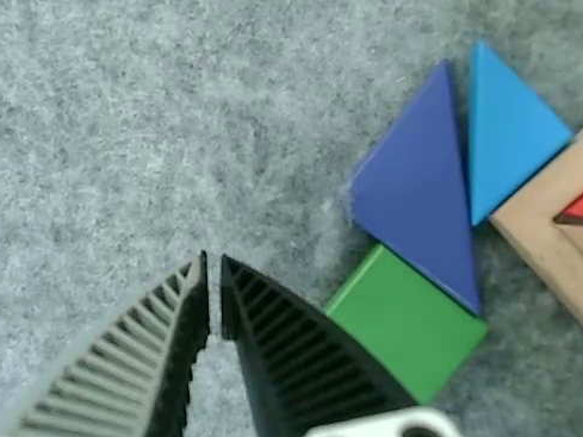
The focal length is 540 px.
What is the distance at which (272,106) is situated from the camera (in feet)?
0.492

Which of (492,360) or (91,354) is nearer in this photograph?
(91,354)

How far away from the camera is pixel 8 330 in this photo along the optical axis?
0.513 feet

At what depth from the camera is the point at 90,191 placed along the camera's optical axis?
0.154m

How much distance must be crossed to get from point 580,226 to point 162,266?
0.109 meters

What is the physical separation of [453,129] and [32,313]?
0.128 metres

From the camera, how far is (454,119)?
139mm

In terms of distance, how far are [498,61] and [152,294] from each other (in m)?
0.103

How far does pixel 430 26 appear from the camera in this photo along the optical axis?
0.147m

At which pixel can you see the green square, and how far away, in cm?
[407, 319], 14.0 cm

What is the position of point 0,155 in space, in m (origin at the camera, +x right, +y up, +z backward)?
(-0.085, 0.019, -0.155)

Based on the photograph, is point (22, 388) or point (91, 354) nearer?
point (91, 354)

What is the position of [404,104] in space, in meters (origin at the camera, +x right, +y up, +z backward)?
(0.031, 0.031, -0.148)

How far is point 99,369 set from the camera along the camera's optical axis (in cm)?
8.8

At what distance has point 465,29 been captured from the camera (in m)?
0.147

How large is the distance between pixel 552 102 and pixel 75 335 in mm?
147

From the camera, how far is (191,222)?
153mm
